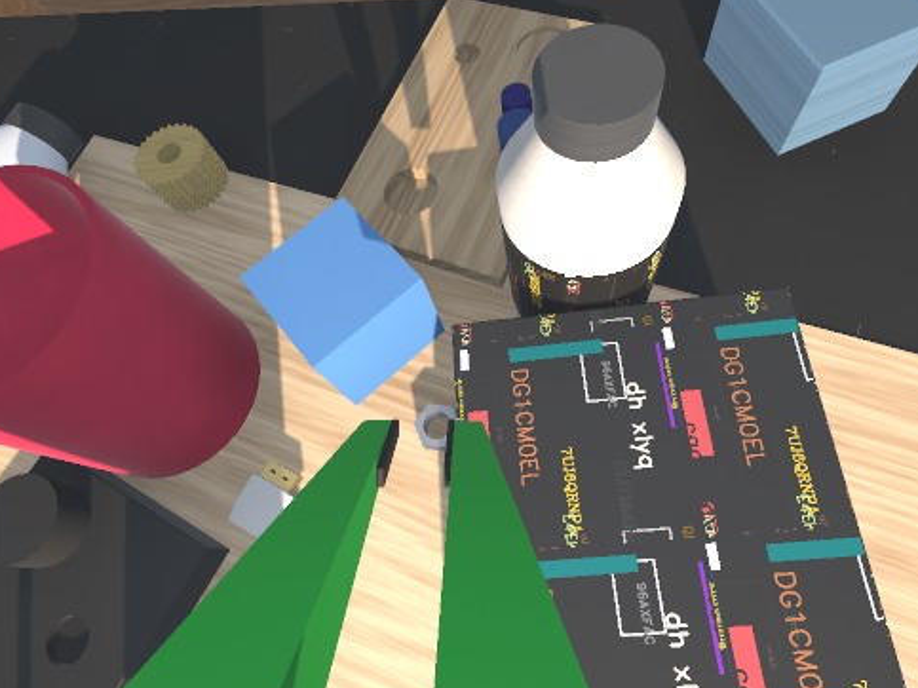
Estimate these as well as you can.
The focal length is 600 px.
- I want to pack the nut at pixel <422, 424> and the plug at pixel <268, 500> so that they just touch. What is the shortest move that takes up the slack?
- 48 mm
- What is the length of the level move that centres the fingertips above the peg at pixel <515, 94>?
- 169 mm
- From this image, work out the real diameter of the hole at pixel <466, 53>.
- 13 mm
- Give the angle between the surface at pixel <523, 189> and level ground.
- 60°
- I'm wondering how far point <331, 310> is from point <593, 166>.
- 104 mm
